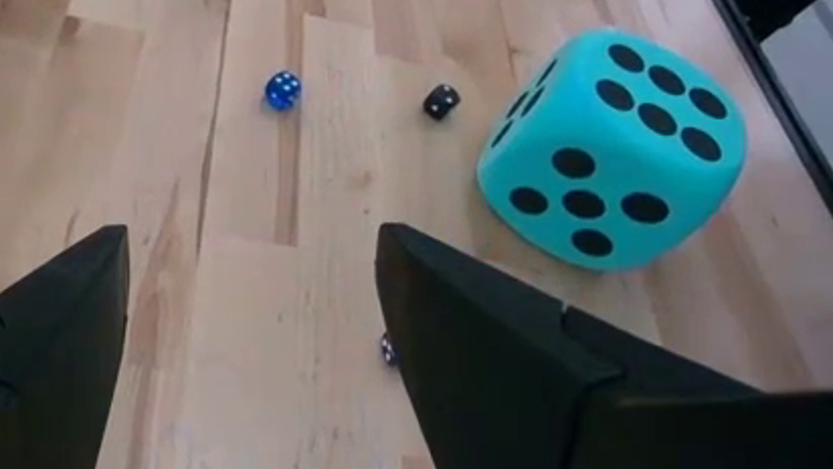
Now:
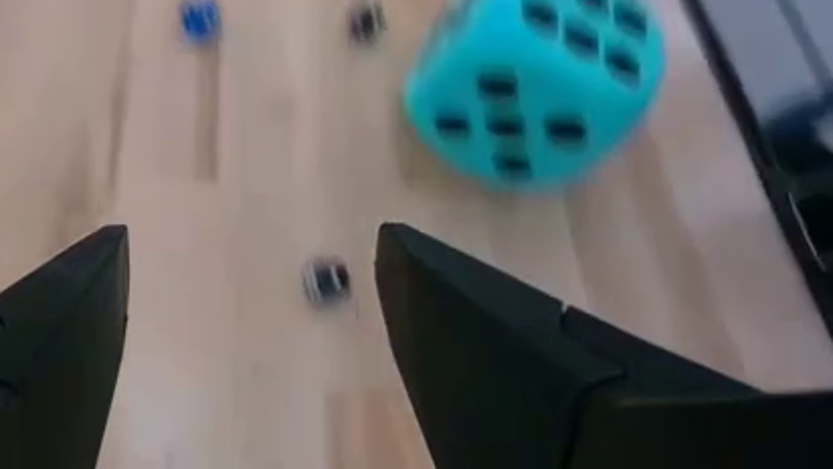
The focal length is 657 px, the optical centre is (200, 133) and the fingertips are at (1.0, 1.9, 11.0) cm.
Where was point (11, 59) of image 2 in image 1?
[110, 123]
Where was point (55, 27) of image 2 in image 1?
[150, 96]
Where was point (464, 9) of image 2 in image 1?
[536, 86]
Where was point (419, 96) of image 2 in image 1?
[494, 170]
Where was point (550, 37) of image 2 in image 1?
[626, 116]
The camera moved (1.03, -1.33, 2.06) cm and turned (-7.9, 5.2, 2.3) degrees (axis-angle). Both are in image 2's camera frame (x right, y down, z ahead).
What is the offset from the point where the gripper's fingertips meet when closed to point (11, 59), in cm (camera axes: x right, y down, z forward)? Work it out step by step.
In image 1: (110, 123)
Lens distortion: small
With the camera's turn undone = (110, 123) rotated by (7.9, -5.2, -2.3) degrees = (45, 36)
Parallax in x = 45 − 11 = 34 px
Pixels from centre = 45 − 200 = -155 px
Depth = (focal length × move right − pixels from centre × move ahead) ÷ parallax = (657 × 1.03 − (-155) × 2.06) ÷ 34 = (676.71 − (-319.3)) ÷ 34 = 996.01 ÷ 34 = 29.3 cm
Right of the camera = (x − centre x) × depth ÷ focal length = (11 − 200) × 29.3 ÷ 657 = -8.4 cm
Down from the camera = (y − centre y) × depth ÷ focal length = (59 − 133) × 29.3 ÷ 657 = -3.3 cm
From the fingertips = (right, down, depth) − fingertips = (-8.4, -3.3, 29.3) − (1.0, 1.9, 11.0) = (-9.4, -5.2, 18.3) cm
Would closing now pinch that exact spot? no
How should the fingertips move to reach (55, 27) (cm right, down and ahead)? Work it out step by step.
In image 1: (150, 96)
Lens distortion: small
With the camera's turn undone = (150, 96) rotated by (7.9, -5.2, -2.3) degrees = (85, 6)
Parallax in x = 85 − 55 = 30 px
Pixels from centre = 85 − 200 = -115 px
Depth = (focal length × move right − pixels from centre × move ahead) ÷ parallax = (657 × 1.03 − (-115) × 2.06) ÷ 30 = (676.71 − (-236.9)) ÷ 30 = 913.61 ÷ 30 = 30.5 cm
Right of the camera = (x − centre x) × depth ÷ focal length = (55 − 200) × 30.5 ÷ 657 = -6.7 cm
Down from the camera = (y − centre y) × depth ÷ focal length = (27 − 133) × 30.5 ÷ 657 = -4.9 cm
From the fingertips = (right, down, depth) − fingertips = (-6.7, -4.9, 30.5) − (1.0, 1.9, 11.0) = (-7.7, -6.8, 19.5) cm
Would closing now pinch that exact spot? no
